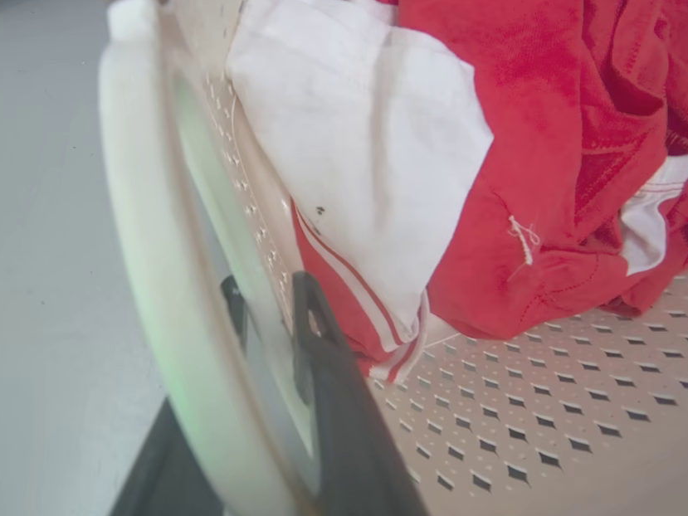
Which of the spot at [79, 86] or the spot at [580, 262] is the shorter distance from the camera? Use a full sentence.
Of the spot at [580, 262] and the spot at [79, 86], the one nearer the lens is the spot at [580, 262].
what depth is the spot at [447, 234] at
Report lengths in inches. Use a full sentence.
The spot at [447, 234] appears at a camera distance of 8.3 in.
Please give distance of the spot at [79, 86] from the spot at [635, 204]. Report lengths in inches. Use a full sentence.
The spot at [79, 86] and the spot at [635, 204] sit about 18.3 in from each other.
